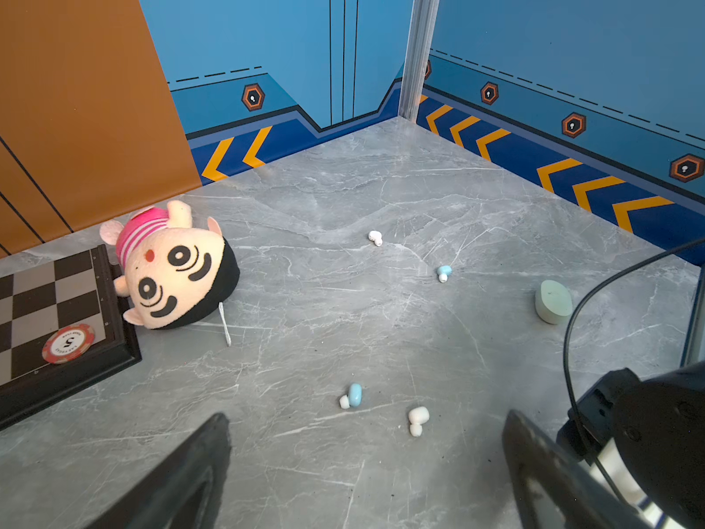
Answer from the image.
am i right that the white earbud at pixel 374,237 is further from camera than the mint charging case at pixel 552,301
Answer yes or no.
Answer:
Yes.
How far does the pale blue earbud at pixel 444,272 lie from the point of view of this shot (metres)?
Answer:
0.431 m.
Point 116,339 vs point 241,306, which is nearer the lens?
Answer:
Point 116,339.
At what distance from the camera does point 59,45 appear (metres)?
Answer:
0.372 m.
Check: point 425,172 nearer than 0.86 m to camera? Answer yes or no.
Answer:
Yes.
Is point 468,162 in front of point 80,391, as seen from the camera? Answer yes or no.
Answer:
No.
